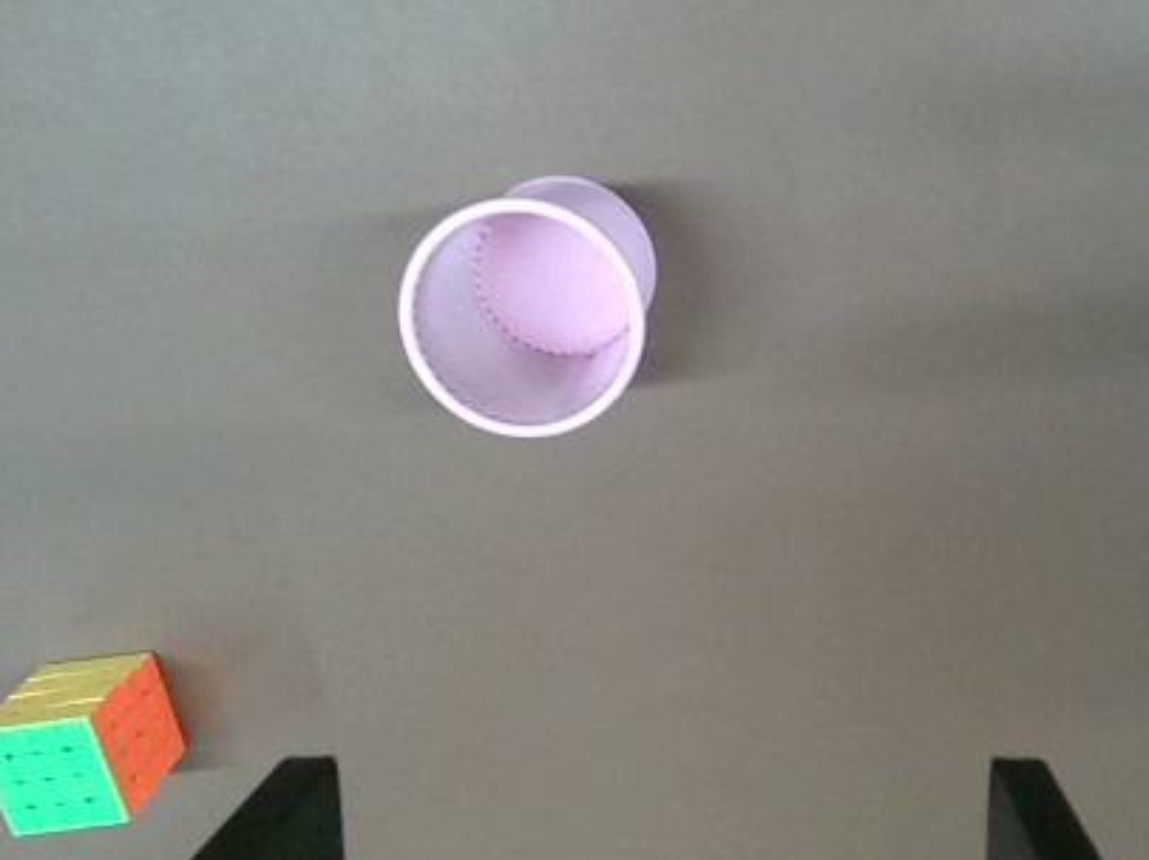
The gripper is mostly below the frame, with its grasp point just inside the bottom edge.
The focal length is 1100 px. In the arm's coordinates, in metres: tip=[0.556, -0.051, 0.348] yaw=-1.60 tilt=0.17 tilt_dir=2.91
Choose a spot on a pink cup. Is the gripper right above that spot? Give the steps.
Pink cup: pixel (529, 288)
Spot straight below the gripper: (737, 356)
Offset right in the image ≈ -0.093 m
Offset up in the image ≈ 0.034 m
Image right, in the arm's axes = (cos(yaw), sin(yaw)) = (cos(-1.60), sin(-1.60)) = (-0.029, -1.000)
Image up, in the arm's axes = (-sin(yaw), cos(yaw)) = (1.000, -0.029)
Move = offset right × image right + offset up × image up = -0.093 × (-0.029, -1.000) + 0.034 × (1.000, -0.029) = (0.037, 0.092) m
New position = tip + move = (0.556, -0.051) + (0.037, 0.092) = (0.593, 0.041) m
Length of the move = √(0.037² + 0.092²) = 0.099 m
Lined up (within 0.02 m)? 0.099 ≥ 0.02, so no
